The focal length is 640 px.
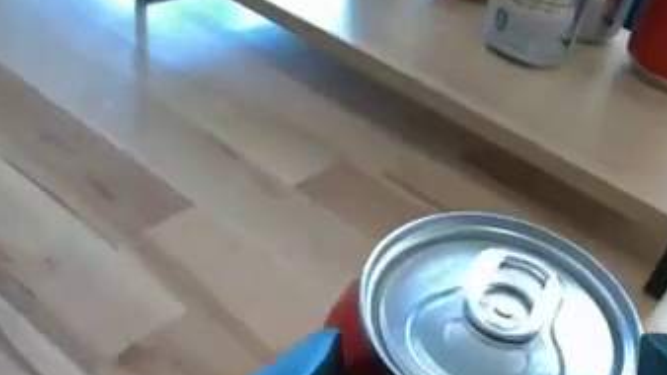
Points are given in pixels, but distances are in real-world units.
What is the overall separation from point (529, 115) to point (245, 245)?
0.159 meters

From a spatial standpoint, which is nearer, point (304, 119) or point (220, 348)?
point (220, 348)

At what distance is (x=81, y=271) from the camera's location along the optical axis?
0.278 m

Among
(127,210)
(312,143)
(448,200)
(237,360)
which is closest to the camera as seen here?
(237,360)

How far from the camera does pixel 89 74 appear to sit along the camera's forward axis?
400 millimetres

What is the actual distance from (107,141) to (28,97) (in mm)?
57

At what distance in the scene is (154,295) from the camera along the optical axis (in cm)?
27.0

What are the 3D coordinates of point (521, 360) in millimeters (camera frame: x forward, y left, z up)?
(99, -30, -28)

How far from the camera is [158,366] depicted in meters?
0.243

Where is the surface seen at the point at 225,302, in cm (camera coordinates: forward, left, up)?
(27.0, 4.3, -4.8)

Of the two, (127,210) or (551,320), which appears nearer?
(551,320)

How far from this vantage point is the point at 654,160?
1.008ft

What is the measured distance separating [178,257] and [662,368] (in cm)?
23.3

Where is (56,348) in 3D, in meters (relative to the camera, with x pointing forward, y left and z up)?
(0.247, 0.099, -0.059)

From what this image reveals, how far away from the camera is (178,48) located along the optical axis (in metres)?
0.436

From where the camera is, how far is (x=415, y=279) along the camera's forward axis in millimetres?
110

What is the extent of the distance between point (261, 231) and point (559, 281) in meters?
0.208

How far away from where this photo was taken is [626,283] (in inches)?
11.80

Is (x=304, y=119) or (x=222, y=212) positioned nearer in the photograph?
(x=222, y=212)

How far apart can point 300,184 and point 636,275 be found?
178mm

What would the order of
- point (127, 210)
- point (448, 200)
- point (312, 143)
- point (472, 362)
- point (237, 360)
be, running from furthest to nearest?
1. point (312, 143)
2. point (448, 200)
3. point (127, 210)
4. point (237, 360)
5. point (472, 362)

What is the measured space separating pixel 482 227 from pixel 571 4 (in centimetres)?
27.8

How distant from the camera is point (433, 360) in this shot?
0.097 m
